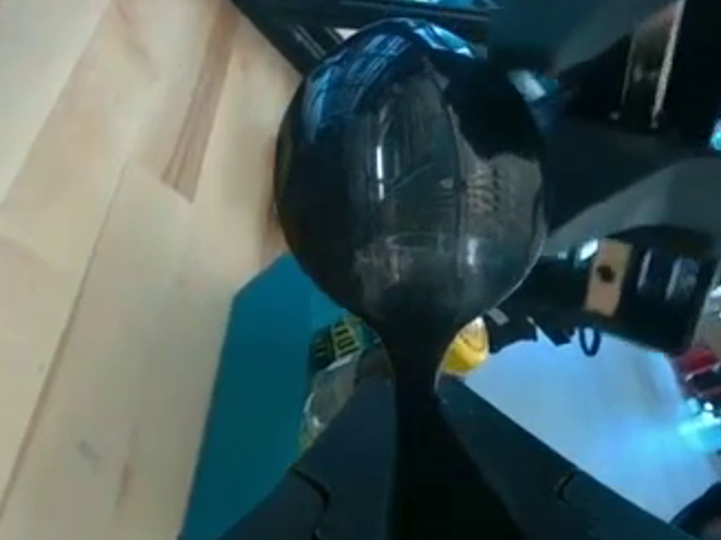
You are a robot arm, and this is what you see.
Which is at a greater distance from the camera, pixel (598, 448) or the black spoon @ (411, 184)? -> pixel (598, 448)
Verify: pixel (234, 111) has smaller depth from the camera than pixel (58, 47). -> no
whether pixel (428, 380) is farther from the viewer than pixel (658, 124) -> no
